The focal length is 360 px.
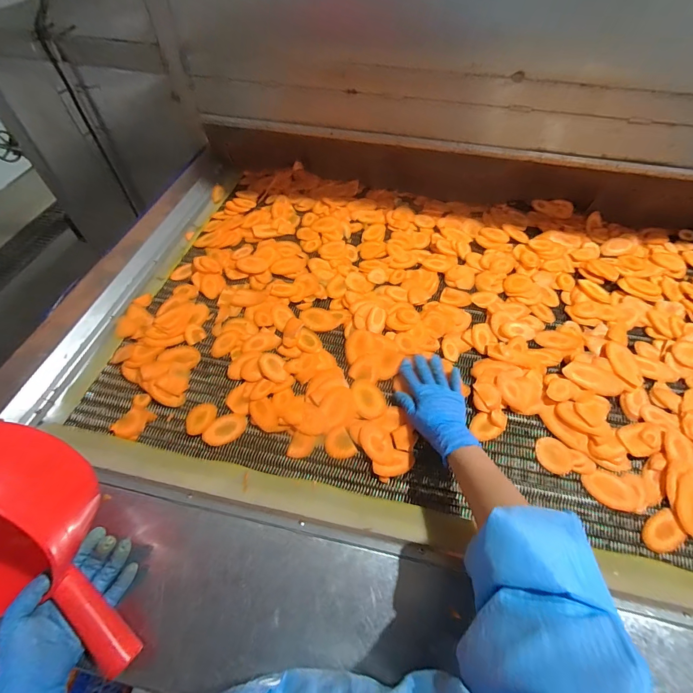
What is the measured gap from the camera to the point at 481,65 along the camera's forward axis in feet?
2.288

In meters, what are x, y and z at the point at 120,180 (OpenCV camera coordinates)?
(-0.715, -0.525, 1.133)

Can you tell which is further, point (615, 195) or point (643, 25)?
point (615, 195)

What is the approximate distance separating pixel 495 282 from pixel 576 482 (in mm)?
418

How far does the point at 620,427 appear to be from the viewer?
60.3 centimetres

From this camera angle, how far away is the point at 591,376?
0.634 meters

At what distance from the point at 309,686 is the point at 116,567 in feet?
0.901

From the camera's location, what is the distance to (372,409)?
615 millimetres

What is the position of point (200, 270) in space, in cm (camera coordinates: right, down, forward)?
(-31.8, -16.4, 77.8)

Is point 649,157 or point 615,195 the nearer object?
point 649,157

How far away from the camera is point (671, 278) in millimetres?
795

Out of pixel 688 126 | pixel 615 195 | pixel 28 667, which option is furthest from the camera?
pixel 615 195

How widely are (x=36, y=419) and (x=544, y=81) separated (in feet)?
3.610

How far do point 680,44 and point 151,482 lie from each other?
111.8 cm

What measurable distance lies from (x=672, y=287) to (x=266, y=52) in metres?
1.009

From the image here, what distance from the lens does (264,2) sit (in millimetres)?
699

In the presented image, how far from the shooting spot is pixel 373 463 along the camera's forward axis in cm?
56.8

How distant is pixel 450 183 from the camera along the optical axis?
0.982m

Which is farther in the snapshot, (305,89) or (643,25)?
(305,89)

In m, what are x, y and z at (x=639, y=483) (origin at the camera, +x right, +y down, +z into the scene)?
(0.454, 0.212, 0.555)

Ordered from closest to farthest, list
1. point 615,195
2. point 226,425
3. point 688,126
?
point 226,425, point 688,126, point 615,195

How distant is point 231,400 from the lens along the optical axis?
0.630m

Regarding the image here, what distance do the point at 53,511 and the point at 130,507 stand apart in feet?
0.360
